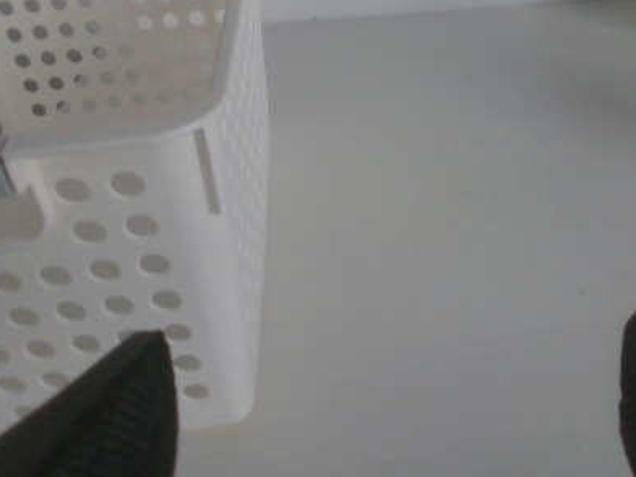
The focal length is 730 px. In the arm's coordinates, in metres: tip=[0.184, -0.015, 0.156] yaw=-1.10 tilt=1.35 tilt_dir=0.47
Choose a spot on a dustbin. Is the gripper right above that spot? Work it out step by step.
Dustbin: pixel (106, 137)
Where the gripper would land: below the image
Offset right in the image ≈ -0.076 m
Offset up in the image ≈ 0.087 m
Image right, in the arm's axes = (cos(yaw), sin(yaw)) = (cos(-1.10), sin(-1.10)) = (0.454, -0.891)
Image up, in the arm's axes = (-sin(yaw), cos(yaw)) = (0.891, 0.454)
Move = offset right · image right + offset up · image up = -0.076 · (0.454, -0.891) + 0.087 · (0.891, 0.454) = (0.043, 0.107) m
New position = tip + move = (0.184, -0.015) + (0.043, 0.107) = (0.227, 0.092) m
Distance to move = √(0.043² + 0.107²) = 0.115 m
Lined up (within 0.02 m)? 0.115 ≥ 0.02, so no
